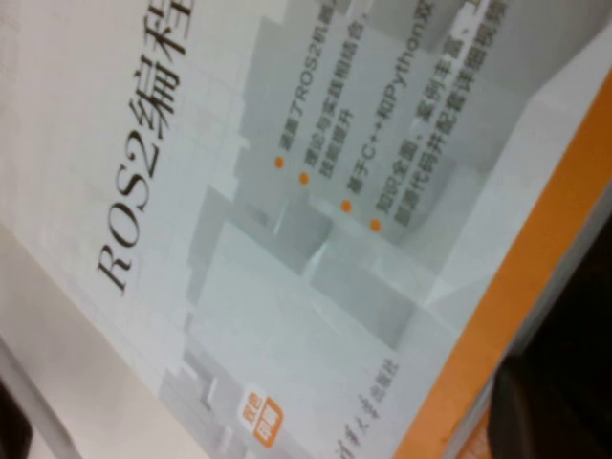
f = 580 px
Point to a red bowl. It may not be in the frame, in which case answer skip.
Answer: skip
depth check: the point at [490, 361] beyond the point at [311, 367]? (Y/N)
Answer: N
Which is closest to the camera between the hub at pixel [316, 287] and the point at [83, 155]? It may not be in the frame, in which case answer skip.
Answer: skip
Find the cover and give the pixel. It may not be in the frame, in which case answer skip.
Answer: [286, 192]
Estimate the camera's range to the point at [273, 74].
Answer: around 14.0 centimetres
